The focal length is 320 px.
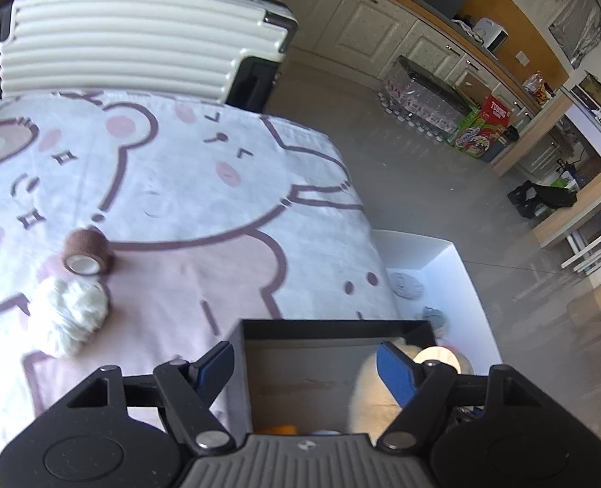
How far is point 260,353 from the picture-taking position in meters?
0.276

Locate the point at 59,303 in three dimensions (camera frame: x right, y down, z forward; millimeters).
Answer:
(-185, 40, 187)

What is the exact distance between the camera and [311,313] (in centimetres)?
33.0

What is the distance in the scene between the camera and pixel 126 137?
0.365 meters

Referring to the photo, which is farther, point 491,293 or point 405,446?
point 491,293

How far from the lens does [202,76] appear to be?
438 millimetres

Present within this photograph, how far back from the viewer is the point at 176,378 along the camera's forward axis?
0.082 meters

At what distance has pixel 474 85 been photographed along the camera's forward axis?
4.550 ft

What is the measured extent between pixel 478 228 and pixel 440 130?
23.00 inches

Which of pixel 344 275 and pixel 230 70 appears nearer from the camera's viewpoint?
pixel 344 275

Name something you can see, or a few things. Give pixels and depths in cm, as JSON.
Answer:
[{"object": "white yarn ball", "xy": [71, 316], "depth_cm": 19.1}, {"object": "black box", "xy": [331, 328], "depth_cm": 26.9}, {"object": "cream plush toy", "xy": [370, 393], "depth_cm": 25.3}, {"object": "white ribbed suitcase", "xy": [128, 50], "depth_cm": 35.6}, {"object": "bear-print cloth", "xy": [188, 201], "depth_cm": 34.7}, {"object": "brown tape roll", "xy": [83, 256], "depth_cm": 22.6}]

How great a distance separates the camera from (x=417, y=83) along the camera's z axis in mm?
1155

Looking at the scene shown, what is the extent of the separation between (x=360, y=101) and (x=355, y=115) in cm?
17.5

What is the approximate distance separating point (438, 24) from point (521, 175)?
4.535ft

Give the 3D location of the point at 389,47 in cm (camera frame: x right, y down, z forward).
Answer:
(40.1, -92.5, 122.5)

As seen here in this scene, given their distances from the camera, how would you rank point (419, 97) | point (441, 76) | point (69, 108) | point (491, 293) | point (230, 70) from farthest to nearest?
point (441, 76) > point (419, 97) > point (491, 293) > point (230, 70) > point (69, 108)

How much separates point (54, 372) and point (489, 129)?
1858 millimetres

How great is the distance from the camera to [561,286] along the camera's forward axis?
4.139 feet
